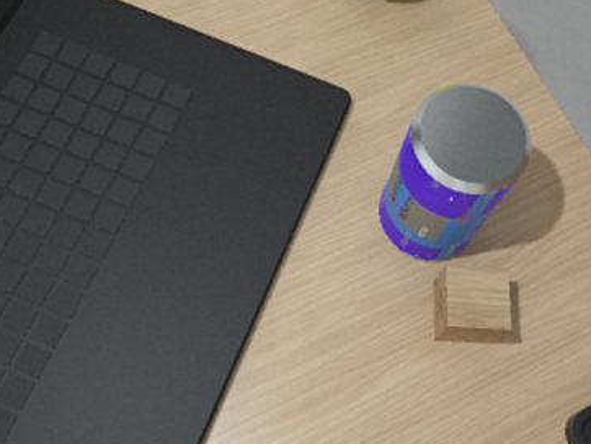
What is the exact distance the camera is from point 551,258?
22.13 inches

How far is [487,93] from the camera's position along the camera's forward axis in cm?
46.2

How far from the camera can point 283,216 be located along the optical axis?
54.8 centimetres

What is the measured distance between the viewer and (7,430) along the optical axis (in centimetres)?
49.2

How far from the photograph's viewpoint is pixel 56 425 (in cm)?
49.5

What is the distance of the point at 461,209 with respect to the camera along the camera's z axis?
1.533 feet

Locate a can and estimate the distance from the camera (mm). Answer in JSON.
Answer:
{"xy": [453, 170], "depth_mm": 445}
